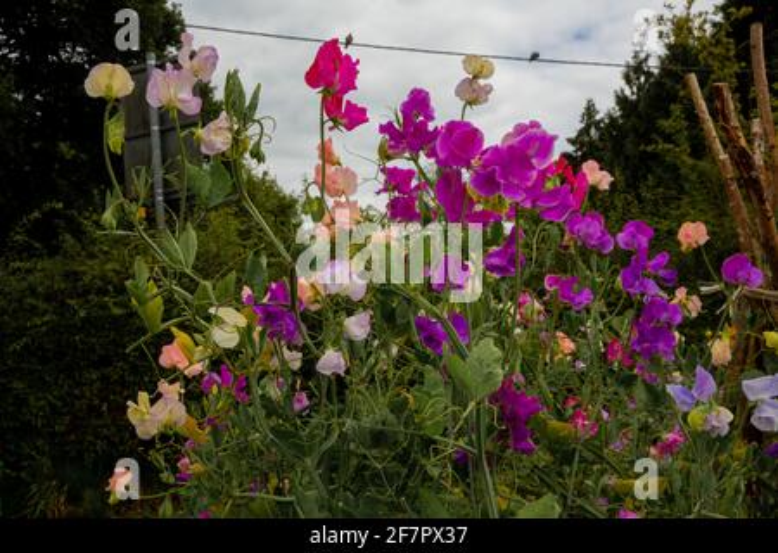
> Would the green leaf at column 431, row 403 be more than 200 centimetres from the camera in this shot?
No.
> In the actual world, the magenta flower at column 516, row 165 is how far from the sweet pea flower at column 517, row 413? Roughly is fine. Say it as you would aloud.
Twenty centimetres.
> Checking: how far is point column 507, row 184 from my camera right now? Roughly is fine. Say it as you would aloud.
One hundred twenty-one centimetres.
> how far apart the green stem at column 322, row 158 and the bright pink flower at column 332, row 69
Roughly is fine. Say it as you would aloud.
Seven centimetres.
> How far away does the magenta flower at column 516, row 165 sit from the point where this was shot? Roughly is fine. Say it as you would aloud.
One hundred nineteen centimetres.
